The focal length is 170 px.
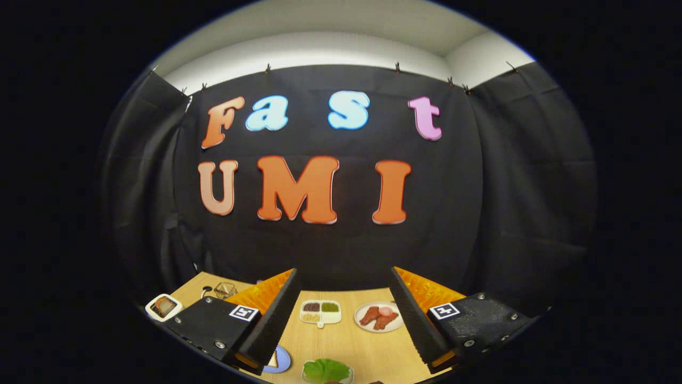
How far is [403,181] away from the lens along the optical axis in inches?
27.20

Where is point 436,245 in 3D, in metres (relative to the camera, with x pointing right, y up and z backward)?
(0.432, -0.255, -0.729)

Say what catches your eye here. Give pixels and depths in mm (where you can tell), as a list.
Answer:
- bread slice (273, 361)
- white toaster (164, 307)
- ruffled green leaf (326, 370)
- divided dish (320, 312): 498 mm
- pale wooden table (346, 341)

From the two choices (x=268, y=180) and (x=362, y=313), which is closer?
(x=362, y=313)

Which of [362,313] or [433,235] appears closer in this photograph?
[362,313]

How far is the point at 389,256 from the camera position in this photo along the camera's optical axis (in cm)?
71.6

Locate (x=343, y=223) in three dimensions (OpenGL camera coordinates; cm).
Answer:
(-1.1, -11.5, -69.9)

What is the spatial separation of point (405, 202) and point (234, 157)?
808 millimetres

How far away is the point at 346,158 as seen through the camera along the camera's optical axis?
0.674 metres

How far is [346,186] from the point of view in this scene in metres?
0.684

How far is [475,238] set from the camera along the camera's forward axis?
73.4cm

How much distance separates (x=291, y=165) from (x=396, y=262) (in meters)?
0.663

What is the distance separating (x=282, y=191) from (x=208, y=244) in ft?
2.175

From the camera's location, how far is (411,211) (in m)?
0.708

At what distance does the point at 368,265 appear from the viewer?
716 mm

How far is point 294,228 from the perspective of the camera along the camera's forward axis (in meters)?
0.701

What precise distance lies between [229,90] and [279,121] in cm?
51.5
